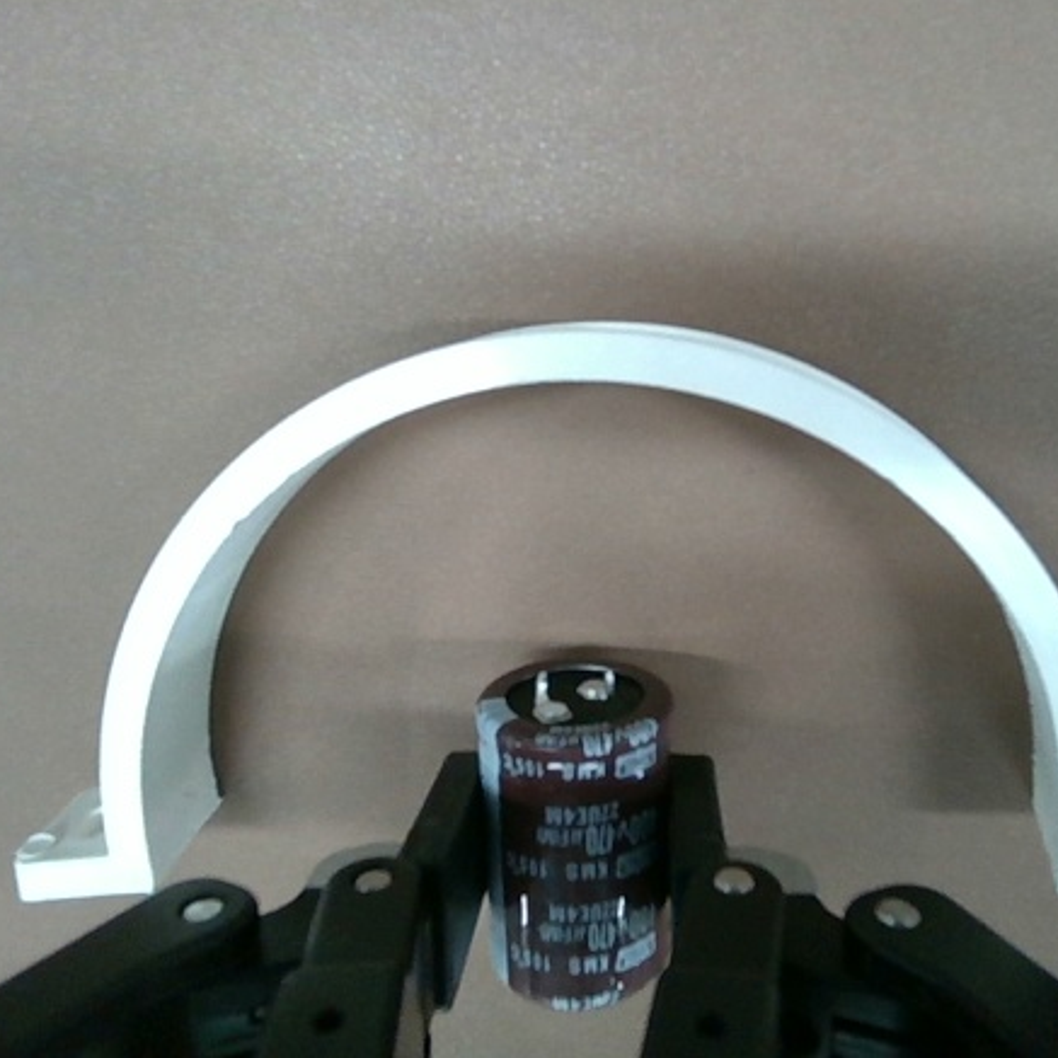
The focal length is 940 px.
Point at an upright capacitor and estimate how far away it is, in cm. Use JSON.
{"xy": [575, 829], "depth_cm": 14.0}
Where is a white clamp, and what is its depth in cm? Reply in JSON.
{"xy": [606, 369], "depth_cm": 13.3}
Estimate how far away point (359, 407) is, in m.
0.140
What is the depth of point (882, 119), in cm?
14.2
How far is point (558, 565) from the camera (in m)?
0.164
